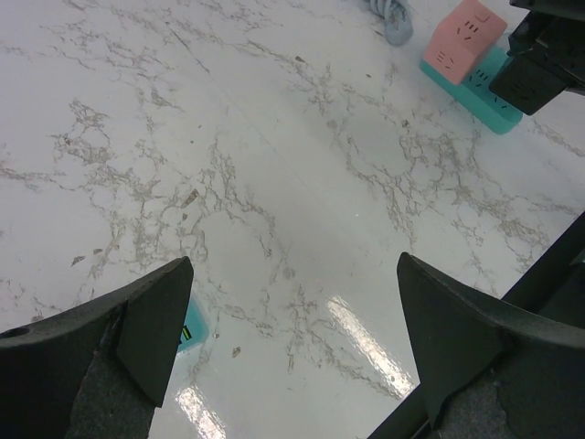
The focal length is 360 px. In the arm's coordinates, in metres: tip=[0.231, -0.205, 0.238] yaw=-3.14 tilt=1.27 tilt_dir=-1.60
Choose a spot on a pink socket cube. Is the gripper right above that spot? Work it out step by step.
Pink socket cube: pixel (466, 34)
Spot straight below the gripper: (274, 325)
Gap right in the image ≈ 0.207 m
Gap up in the image ≈ 0.309 m
Image right, in the arm's axes = (cos(yaw), sin(yaw)) = (cos(-3.14), sin(-3.14)) = (-1.000, -0.002)
Image up, in the arm's axes = (-sin(yaw), cos(yaw)) = (0.002, -1.000)
Move = gap right × image right + gap up × image up = 0.207 × (-1.000, -0.002) + 0.309 × (0.002, -1.000) = (-0.206, -0.309) m
New position = tip + move = (0.231, -0.205) + (-0.206, -0.309) = (0.025, -0.514) m
Length of the move = √((-0.206)² + (-0.309)²) = 0.371 m
Lined up (within 0.02 m)? 0.371 ≥ 0.02, so no
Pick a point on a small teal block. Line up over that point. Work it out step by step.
Small teal block: pixel (472, 93)
Spot straight below the gripper: (274, 325)
Gap right in the image ≈ 0.243 m
Gap up in the image ≈ 0.282 m
Image right, in the arm's axes = (cos(yaw), sin(yaw)) = (cos(-3.14), sin(-3.14)) = (-1.000, -0.002)
Image up, in the arm's axes = (-sin(yaw), cos(yaw)) = (0.002, -1.000)
Move = gap right × image right + gap up × image up = 0.243 × (-1.000, -0.002) + 0.282 × (0.002, -1.000) = (-0.242, -0.282) m
New position = tip + move = (0.231, -0.205) + (-0.242, -0.282) = (-0.011, -0.487) m
Length of the move = √((-0.242)² + (-0.282)²) = 0.372 m
Lined up already (within 0.02 m)? 0.372 ≥ 0.02, so no
